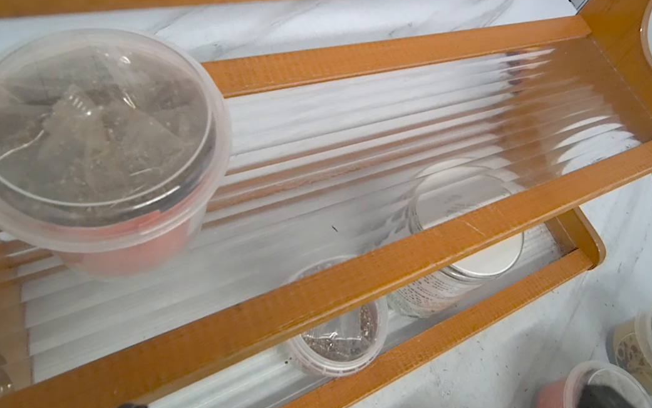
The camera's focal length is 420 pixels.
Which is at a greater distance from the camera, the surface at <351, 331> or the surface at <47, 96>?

The surface at <351, 331>, by depth.

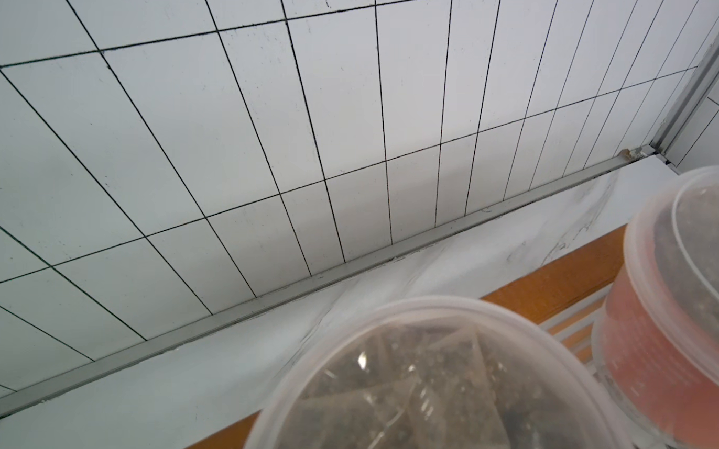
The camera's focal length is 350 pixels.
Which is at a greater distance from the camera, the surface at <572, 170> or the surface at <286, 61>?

The surface at <572, 170>, by depth.

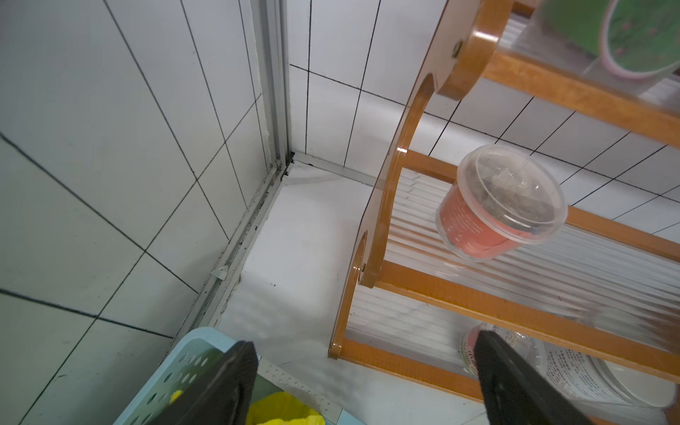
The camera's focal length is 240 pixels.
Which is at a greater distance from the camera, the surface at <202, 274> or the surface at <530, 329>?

The surface at <202, 274>, by depth.

